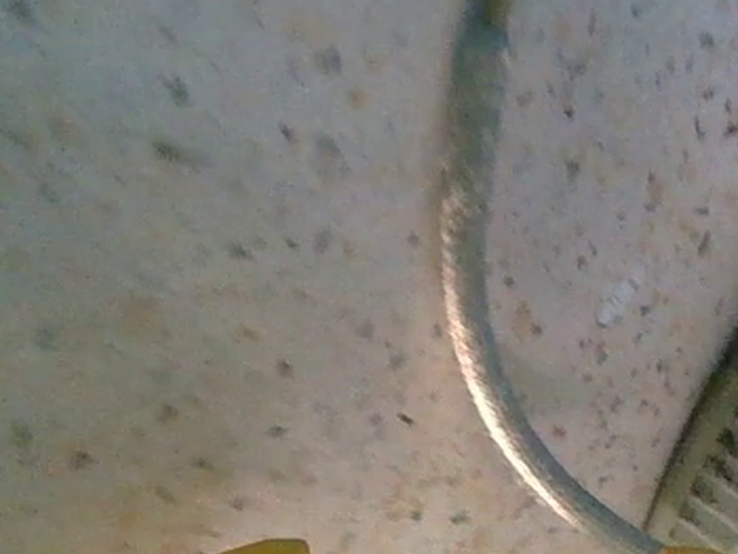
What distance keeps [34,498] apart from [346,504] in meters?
0.040

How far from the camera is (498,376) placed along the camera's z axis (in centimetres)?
11.4

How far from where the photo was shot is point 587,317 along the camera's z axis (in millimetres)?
122

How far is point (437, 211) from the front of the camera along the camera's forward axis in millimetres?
100

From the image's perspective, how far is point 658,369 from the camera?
136 millimetres

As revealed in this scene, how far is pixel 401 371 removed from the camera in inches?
4.22

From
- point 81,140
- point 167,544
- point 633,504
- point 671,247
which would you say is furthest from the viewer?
point 633,504

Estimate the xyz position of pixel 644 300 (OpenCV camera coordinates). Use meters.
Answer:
(0.044, 0.004, 0.127)

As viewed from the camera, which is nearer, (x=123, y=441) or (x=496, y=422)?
(x=123, y=441)

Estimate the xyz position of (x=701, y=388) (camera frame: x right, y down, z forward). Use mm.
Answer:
(61, 21, 145)

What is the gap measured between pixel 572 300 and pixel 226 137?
0.191 feet

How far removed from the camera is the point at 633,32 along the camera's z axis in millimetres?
104

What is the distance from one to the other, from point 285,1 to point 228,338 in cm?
3.6

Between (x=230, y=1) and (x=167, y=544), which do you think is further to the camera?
(x=167, y=544)

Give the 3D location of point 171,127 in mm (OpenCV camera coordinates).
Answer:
(-18, -14, 81)

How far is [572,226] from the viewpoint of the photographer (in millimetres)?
112

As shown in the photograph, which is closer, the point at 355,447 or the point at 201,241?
the point at 201,241

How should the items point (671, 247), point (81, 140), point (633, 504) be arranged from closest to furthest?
point (81, 140)
point (671, 247)
point (633, 504)

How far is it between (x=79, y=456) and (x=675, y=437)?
0.105m

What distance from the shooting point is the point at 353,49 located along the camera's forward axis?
86 mm

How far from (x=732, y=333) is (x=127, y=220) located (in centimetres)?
10.9

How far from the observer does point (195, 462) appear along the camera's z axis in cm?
9.7
